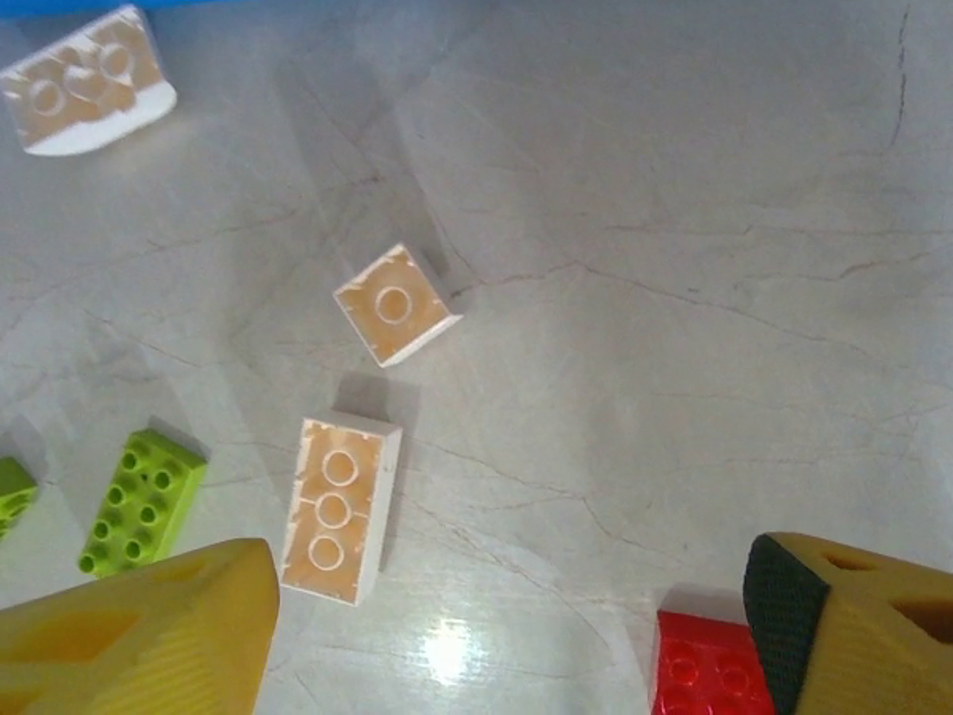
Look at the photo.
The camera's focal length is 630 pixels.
Input: Which direction, right or left in the image, do you nudge the lime brick near (156, 476) to move it nearer the red studded plastic brick near (708, 668)?
Output: Right.
Input: If the red studded plastic brick near (708, 668) were moved across to the opposite side of the gripper, which way would it go in the image, right or left?
Output: Left.
Input: To approach the lime brick near (156, 476) from its side facing away from the gripper, should you come in from the right or left, in the camera's view?
Output: Left.
